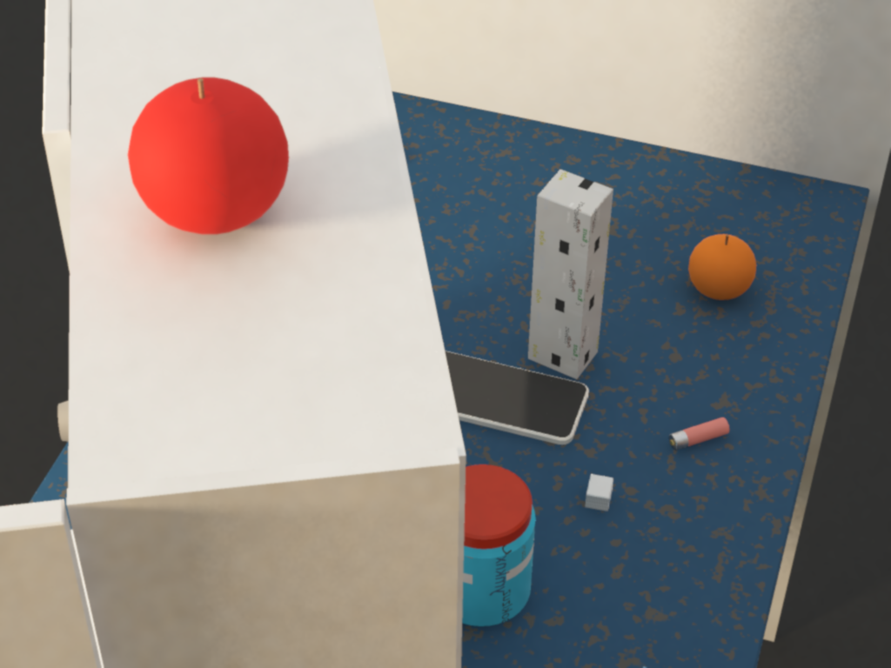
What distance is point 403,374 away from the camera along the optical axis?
2.667 ft

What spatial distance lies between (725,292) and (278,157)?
2.584ft

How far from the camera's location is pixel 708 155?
68.52 inches

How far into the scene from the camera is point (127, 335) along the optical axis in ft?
2.722

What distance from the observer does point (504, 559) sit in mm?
1279

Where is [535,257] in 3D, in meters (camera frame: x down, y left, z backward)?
(-0.063, -0.074, -1.454)

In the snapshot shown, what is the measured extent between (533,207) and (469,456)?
0.322 metres

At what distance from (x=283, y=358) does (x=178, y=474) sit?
82 mm

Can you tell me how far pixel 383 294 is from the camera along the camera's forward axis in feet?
2.790

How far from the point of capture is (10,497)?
2.389 m

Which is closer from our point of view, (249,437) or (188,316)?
(249,437)

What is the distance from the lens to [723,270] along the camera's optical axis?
5.103 feet

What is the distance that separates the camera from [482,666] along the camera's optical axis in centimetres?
131.3

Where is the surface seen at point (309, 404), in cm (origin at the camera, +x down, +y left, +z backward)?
(3.2, 6.2, -79.9)

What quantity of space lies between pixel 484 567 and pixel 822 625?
1088mm

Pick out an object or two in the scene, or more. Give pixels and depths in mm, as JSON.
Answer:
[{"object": "jar", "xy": [496, 545], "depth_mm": 1270}, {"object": "battery", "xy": [699, 433], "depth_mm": 1462}]

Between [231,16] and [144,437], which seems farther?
[231,16]

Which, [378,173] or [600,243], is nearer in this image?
[378,173]
